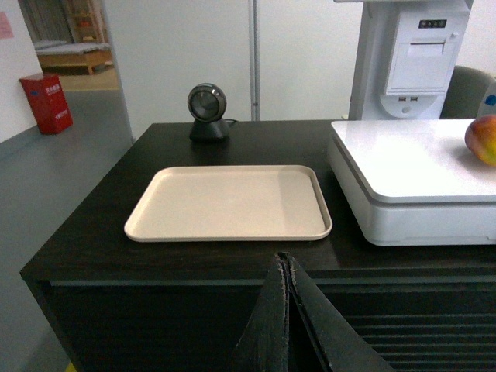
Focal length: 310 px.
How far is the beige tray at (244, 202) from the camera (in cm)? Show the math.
Real span ≈ 30.2 cm
Endpoints: (137, 204), (324, 202)
Span in pixels = √((324 - 137)² + (204 - 202)²) = 187 px
Distance from the camera = focal length × real span / span in pixels = 310 × 30.2 / 187 = 50.1 cm
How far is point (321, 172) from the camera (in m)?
0.610
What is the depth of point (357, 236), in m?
0.436
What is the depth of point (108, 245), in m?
0.438
